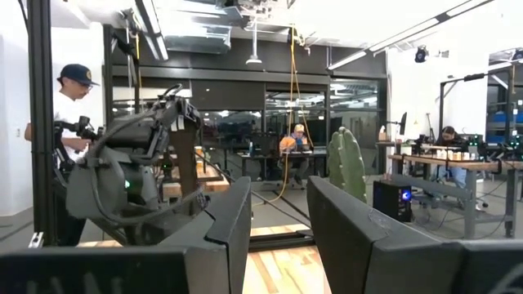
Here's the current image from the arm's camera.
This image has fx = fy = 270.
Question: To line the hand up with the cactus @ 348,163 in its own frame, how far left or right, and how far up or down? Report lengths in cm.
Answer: 14.6 right, then 14.2 down

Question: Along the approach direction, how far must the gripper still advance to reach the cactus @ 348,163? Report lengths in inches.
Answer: 13.2

